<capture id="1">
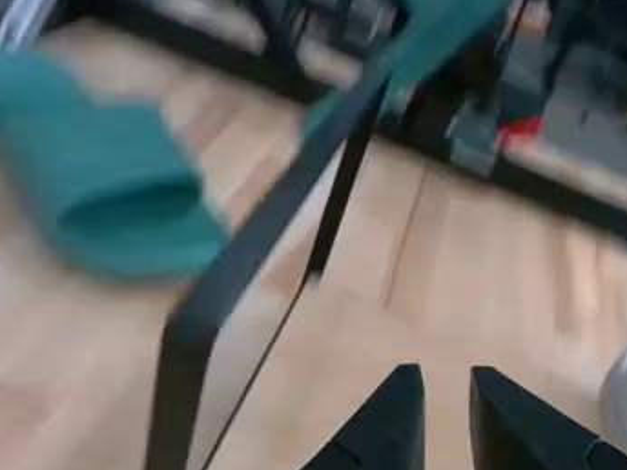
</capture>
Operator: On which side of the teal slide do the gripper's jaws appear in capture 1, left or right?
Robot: right
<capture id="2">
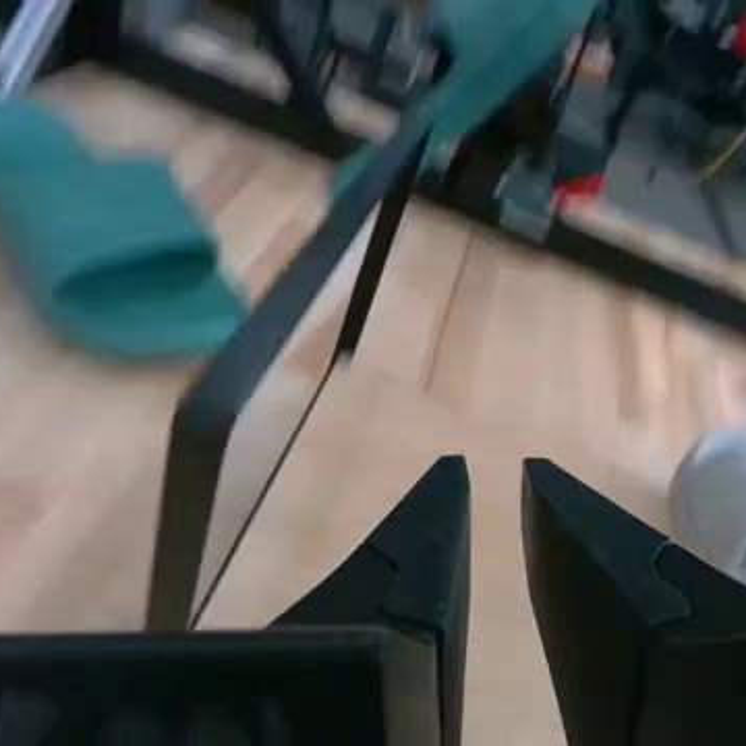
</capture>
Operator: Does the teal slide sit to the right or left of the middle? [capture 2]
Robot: left
